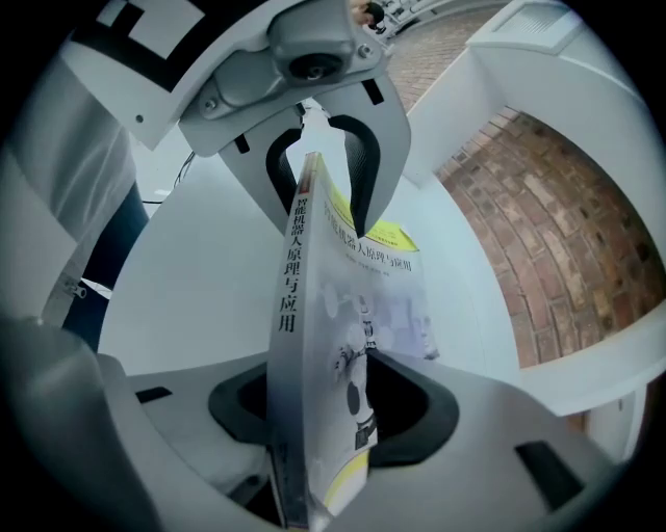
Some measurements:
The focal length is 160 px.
Operator: How far does the camera sit from point (211,268)? Tell me briefly.
Robot: Point (211,268) sits 3.7 inches from the camera.
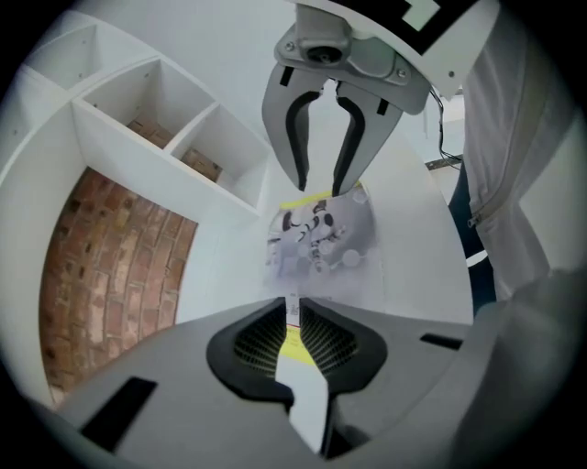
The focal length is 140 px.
Operator: How far does the camera sit from point (368,235)? Tell me briefly.
Robot: Point (368,235) sits 6.6 inches from the camera.
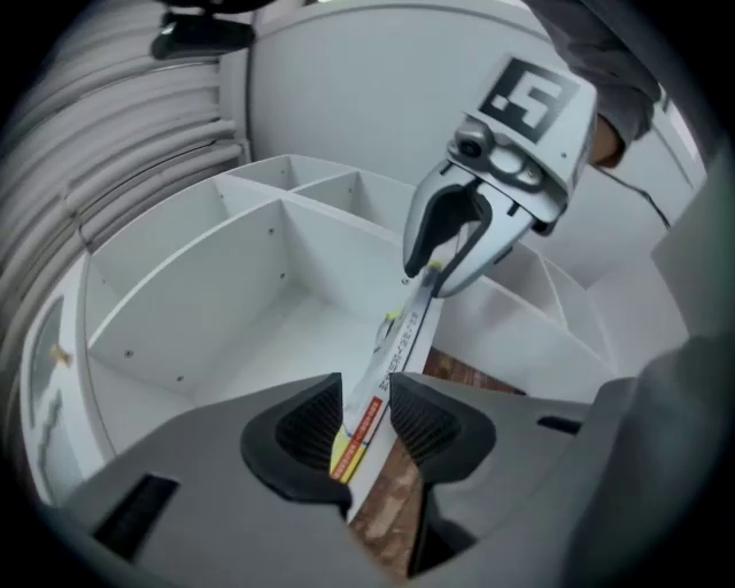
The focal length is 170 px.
Operator: How far does the camera sit from point (396,247)? Tell me briefly.
Robot: Point (396,247) sits 9.9 inches from the camera.
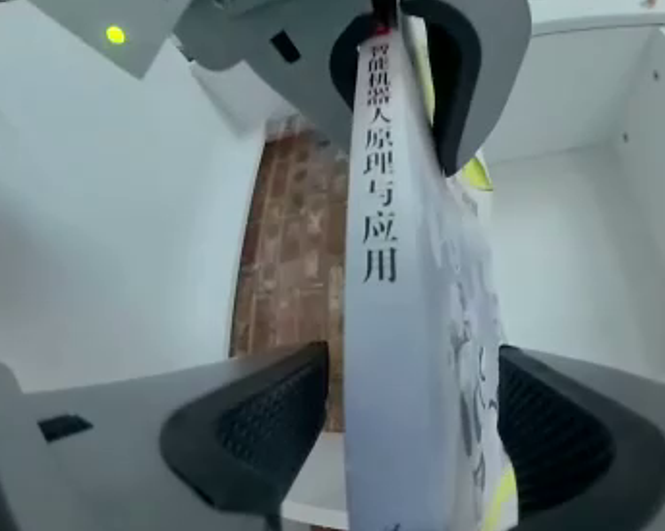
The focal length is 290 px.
Operator: How far does the camera sit from point (341,82)? Tell me briefly.
Robot: Point (341,82) sits 4.2 inches from the camera.
